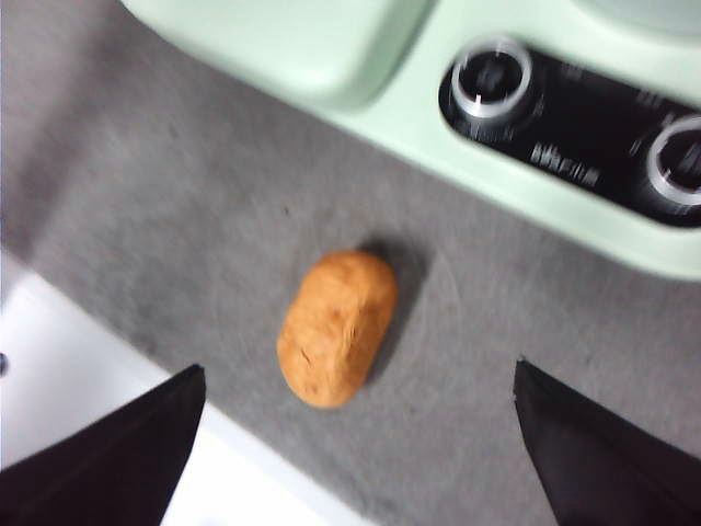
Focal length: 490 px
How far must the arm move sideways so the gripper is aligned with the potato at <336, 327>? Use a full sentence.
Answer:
The horizontal offset in the image from the tool tip to the potato at <336, 327> is 13 mm left.
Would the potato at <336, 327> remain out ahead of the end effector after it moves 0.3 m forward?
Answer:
no
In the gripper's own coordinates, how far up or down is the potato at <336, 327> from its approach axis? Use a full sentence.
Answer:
The TCP, moving up or down in gripper coordinates to center on the potato at <336, 327>, needs to go 53 mm down.
